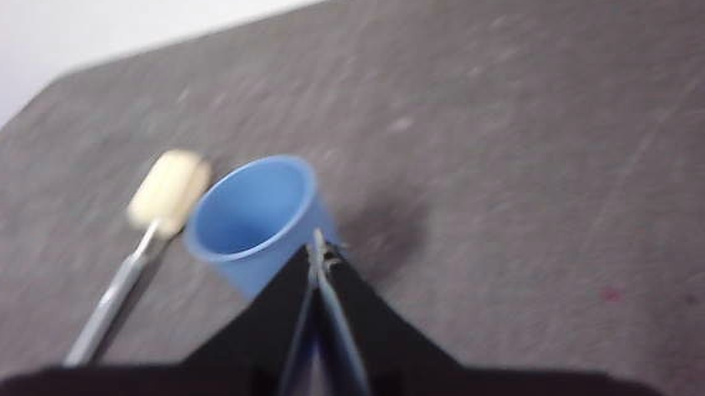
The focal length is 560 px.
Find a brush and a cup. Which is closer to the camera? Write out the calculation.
Brush: pixel (153, 215), depth ≈ 50.4 cm
Cup: pixel (252, 215), depth ≈ 38.1 cm
Depths: 38.1 < 50.4
Closer: cup
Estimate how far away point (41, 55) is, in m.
1.045
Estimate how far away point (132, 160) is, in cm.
68.0
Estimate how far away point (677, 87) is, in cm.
40.3
